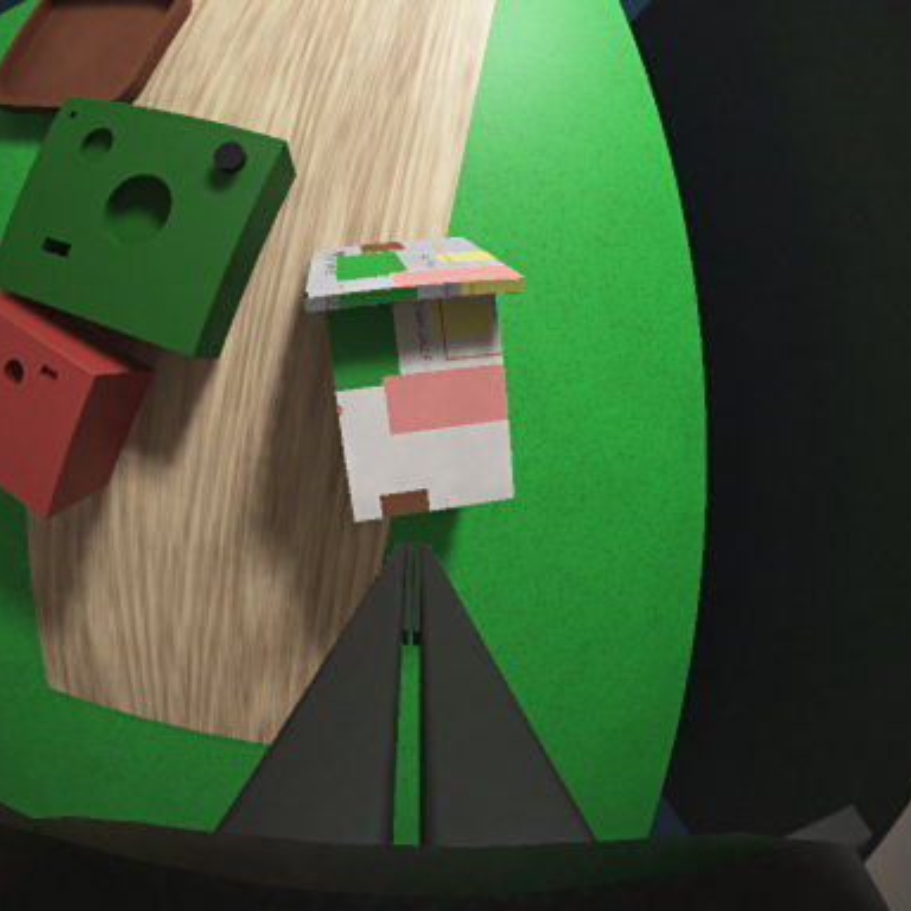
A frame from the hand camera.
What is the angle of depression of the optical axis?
74°.
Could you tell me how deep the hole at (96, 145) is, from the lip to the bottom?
7 millimeters.
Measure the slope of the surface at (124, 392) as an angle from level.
90°.
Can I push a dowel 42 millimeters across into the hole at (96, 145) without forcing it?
No.
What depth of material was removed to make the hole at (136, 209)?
14 millimeters.
